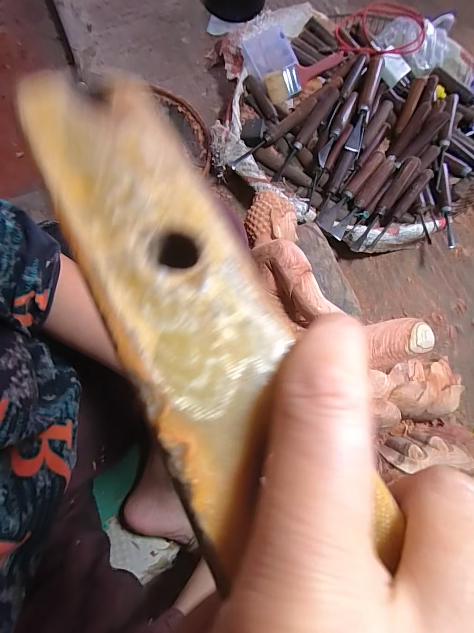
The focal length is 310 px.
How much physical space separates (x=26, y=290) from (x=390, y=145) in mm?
634

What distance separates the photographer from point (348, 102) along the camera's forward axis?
54.3 cm

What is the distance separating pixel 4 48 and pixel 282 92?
73.2cm

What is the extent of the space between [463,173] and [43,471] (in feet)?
2.417

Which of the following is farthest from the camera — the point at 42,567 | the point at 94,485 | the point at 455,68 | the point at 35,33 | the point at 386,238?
the point at 35,33

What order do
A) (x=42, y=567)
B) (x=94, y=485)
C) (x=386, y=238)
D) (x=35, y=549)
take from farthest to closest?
(x=386, y=238) → (x=94, y=485) → (x=42, y=567) → (x=35, y=549)

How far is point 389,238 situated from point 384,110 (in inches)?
10.31

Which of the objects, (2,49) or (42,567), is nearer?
(42,567)

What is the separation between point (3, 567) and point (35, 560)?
0.122ft

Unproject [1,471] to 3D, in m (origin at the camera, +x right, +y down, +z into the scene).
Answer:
(-0.175, 0.116, 0.230)

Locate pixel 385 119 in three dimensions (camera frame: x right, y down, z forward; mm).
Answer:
(275, -364, 572)

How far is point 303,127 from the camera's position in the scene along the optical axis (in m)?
0.537

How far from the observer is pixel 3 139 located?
67.8 cm

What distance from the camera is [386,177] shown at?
0.516 meters

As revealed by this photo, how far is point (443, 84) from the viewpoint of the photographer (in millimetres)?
595

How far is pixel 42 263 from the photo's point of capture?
295 millimetres

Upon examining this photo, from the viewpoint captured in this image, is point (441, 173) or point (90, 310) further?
point (441, 173)

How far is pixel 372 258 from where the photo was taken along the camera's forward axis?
558 millimetres

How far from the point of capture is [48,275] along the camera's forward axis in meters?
0.295

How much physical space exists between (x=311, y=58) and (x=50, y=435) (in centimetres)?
75.0

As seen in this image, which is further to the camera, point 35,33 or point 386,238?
point 35,33

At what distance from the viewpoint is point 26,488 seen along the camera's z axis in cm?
23.5

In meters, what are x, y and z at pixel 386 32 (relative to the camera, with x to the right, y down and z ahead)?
(0.303, -0.575, 0.626)
